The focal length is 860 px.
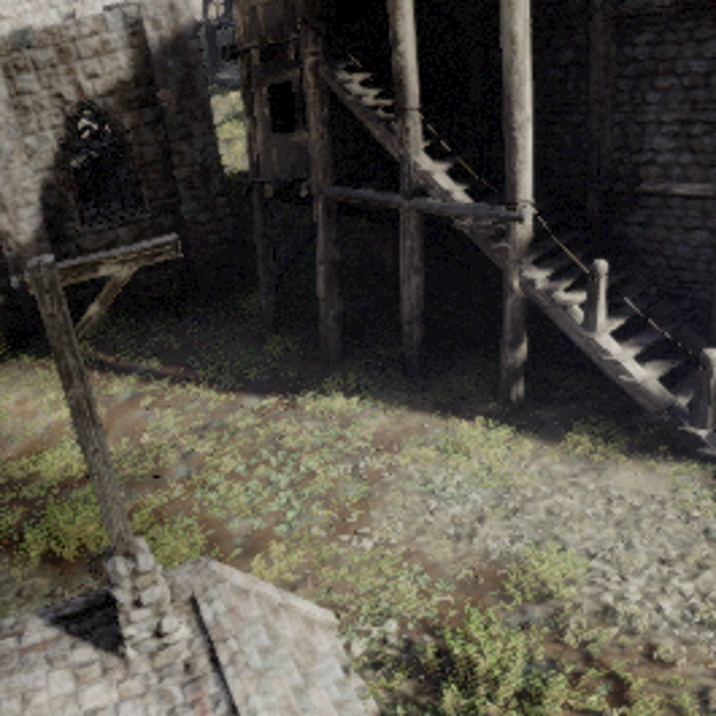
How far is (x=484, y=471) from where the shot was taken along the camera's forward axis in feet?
50.8

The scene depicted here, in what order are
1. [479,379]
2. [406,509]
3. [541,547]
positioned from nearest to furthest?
[541,547], [406,509], [479,379]

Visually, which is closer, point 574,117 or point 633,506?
point 633,506

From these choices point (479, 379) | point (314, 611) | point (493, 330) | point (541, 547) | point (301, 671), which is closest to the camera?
point (301, 671)

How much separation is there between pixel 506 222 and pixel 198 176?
10.4m

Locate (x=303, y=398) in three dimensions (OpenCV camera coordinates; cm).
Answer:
(-124, 92, 1861)

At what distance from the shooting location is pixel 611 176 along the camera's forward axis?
668 inches

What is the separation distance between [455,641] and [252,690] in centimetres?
366

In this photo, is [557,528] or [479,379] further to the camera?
[479,379]

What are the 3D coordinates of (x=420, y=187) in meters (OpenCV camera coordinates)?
(1.02, -3.13, 17.29)

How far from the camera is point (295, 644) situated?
36.9ft

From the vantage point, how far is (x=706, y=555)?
42.9 ft

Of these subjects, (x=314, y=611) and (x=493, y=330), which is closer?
(x=314, y=611)

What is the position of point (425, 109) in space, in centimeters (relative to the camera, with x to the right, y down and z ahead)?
(112, -468, 1776)

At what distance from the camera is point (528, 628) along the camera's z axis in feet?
39.2

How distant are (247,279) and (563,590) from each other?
49.8ft

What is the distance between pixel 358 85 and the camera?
58.1ft

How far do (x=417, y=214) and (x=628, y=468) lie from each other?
6053 millimetres

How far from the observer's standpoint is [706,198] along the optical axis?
16.0 m

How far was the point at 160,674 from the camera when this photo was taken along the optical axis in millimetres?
9497

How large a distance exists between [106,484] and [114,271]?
2.39 meters

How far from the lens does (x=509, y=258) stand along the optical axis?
16.3 metres

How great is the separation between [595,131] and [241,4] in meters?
7.69
